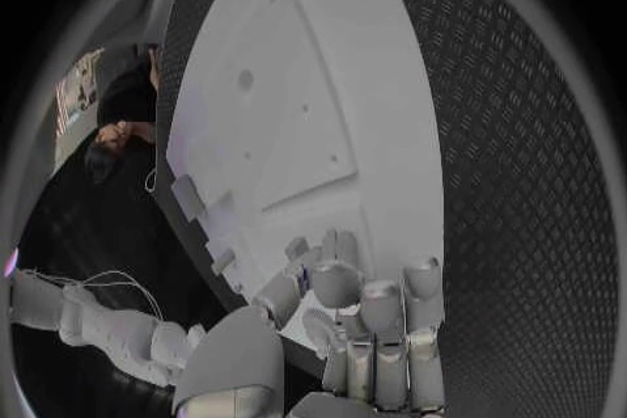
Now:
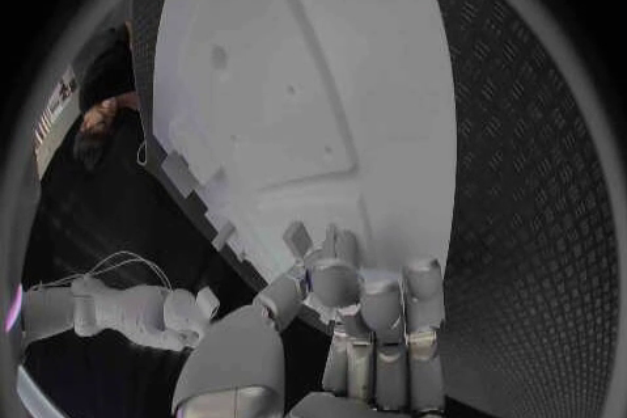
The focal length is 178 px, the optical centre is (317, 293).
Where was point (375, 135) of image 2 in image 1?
[372, 145]
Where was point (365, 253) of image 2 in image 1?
[365, 262]
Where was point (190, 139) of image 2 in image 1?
[203, 156]
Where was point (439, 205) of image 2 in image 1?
[431, 202]
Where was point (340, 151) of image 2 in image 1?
[344, 158]
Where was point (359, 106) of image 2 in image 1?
[359, 121]
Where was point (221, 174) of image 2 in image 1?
[228, 198]
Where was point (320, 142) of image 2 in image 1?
[326, 152]
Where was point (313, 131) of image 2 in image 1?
[320, 142]
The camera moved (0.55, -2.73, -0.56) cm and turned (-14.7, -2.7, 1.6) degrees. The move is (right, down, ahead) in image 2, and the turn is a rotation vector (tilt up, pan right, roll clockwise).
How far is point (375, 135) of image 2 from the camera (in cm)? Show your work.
Match in image 1: (372, 145)
Lens distortion: too large to triangulate
Estimated depth ≈ 6.9 cm
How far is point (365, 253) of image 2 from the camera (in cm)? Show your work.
Match in image 1: (365, 262)
Lens distortion: too large to triangulate
Estimated depth ≈ 12.5 cm
